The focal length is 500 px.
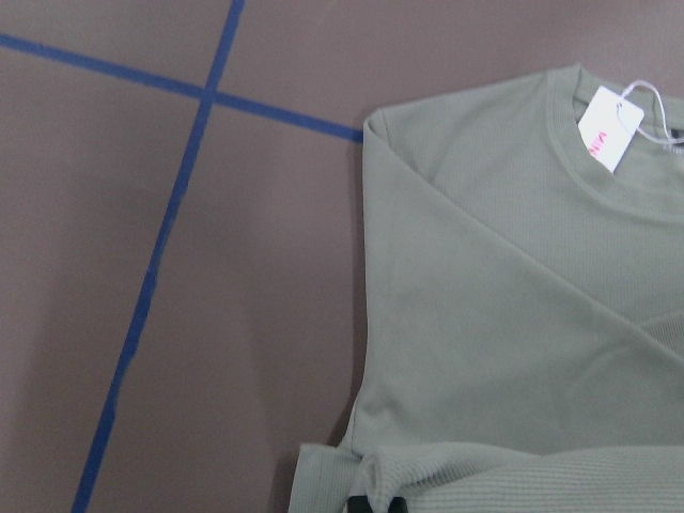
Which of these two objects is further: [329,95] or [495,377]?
[329,95]

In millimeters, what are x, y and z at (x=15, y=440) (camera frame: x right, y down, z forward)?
(-222, 123, 335)

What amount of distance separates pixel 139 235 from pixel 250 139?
108mm

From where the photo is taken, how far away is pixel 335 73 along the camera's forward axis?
1.262ft

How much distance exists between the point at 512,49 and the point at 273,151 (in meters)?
0.206

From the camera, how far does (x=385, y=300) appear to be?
347mm

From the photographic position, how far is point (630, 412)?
0.351m

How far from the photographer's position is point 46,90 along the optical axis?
369mm

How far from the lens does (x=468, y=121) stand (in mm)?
384

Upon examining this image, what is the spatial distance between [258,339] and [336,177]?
0.132m

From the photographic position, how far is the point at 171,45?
0.381 meters

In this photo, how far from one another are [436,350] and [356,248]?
0.092 m

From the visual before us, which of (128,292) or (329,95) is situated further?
(329,95)

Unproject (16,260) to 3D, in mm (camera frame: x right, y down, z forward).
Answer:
(-231, 1, 352)

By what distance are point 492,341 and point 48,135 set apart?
0.356m

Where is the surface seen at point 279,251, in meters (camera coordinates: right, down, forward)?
(-0.046, -0.006, 0.364)

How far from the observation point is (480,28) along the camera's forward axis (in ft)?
1.297

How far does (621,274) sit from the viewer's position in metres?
0.369

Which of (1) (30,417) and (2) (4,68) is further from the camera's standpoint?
(2) (4,68)

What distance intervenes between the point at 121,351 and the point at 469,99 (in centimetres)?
31.8

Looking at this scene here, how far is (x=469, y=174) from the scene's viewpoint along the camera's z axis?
0.377 metres
